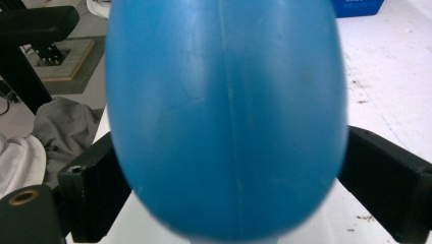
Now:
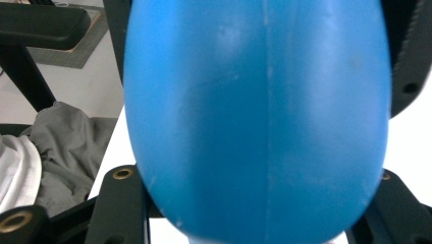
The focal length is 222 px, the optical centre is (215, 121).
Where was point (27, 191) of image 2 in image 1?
[33, 176]
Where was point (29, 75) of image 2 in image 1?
[27, 80]
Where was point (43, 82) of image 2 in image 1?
[42, 87]
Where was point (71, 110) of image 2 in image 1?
[71, 103]
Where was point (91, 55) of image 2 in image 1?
[89, 79]
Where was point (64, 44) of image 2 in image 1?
[55, 34]
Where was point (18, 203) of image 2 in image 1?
[26, 185]
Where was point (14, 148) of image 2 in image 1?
[18, 143]
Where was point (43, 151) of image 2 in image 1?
[46, 143]
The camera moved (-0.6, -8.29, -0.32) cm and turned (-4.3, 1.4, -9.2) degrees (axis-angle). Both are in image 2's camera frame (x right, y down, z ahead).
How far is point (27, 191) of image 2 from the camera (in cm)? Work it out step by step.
In image 1: (33, 176)
Lens distortion: small
With the camera's turn undone = (33, 176) rotated by (4.3, -1.4, 9.2) degrees = (21, 129)
Disparity in y = 129 - 191 = -62 px
Pixels from centre = 129 - 121 = 8 px
Depth = (focal length · move down - pixels from centre · move ahead) / disparity = (222 · (-8.29) - 8 · (-0.32)) / (-62) = (-1840.38 - (-2.56)) / (-62) = -1837.82 / (-62) = 29.6 cm
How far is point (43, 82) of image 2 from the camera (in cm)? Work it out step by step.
In image 1: (42, 87)
Lens distortion: small
With the camera's turn undone = (42, 87) rotated by (4.3, -1.4, 9.2) degrees = (39, 40)
Disparity in y = 40 - 82 = -42 px
Pixels from centre = 40 - 121 = -81 px
Depth = (focal length · move down - pixels from centre · move ahead) / disparity = (222 · (-8.29) - (-81) · (-0.32)) / (-42) = (-1840.38 - 25.92) / (-42) = -1866.3 / (-42) = 44.4 cm
